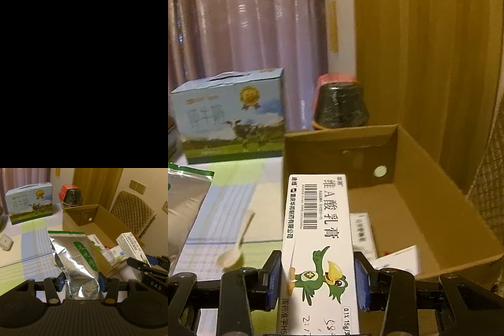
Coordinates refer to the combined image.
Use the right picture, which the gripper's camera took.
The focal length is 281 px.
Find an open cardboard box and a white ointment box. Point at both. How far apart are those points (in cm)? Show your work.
Open cardboard box: at (449, 217), depth ≈ 34.2 cm
White ointment box: at (319, 242), depth ≈ 13.9 cm
Offset across the image ≈ 17.4 cm
Depth offset = 34.2 - 13.9 = 20.3 cm
Total distance = sqrt(offset across the image^2 + depth offset^2) = sqrt(17.4^2 + 20.3^2) = 26.7 cm
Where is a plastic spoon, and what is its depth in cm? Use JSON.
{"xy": [239, 242], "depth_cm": 44.8}
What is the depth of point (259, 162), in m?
0.674
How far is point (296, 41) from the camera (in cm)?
136.6
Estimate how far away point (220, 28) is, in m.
1.323
